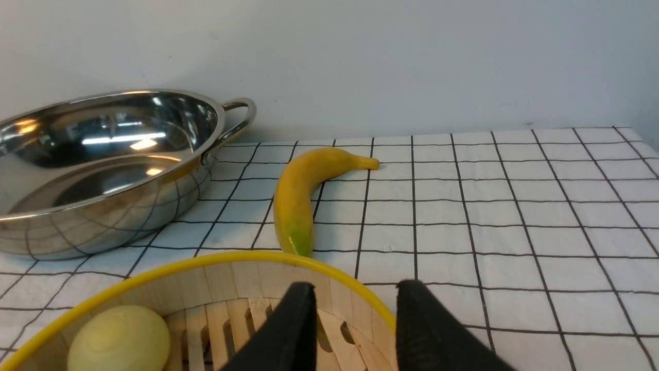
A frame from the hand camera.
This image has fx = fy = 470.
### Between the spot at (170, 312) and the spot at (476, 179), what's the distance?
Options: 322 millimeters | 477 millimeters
322 millimeters

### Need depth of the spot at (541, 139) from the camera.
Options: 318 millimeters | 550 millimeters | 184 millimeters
550 millimeters

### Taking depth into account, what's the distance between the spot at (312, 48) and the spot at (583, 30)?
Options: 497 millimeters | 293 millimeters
293 millimeters

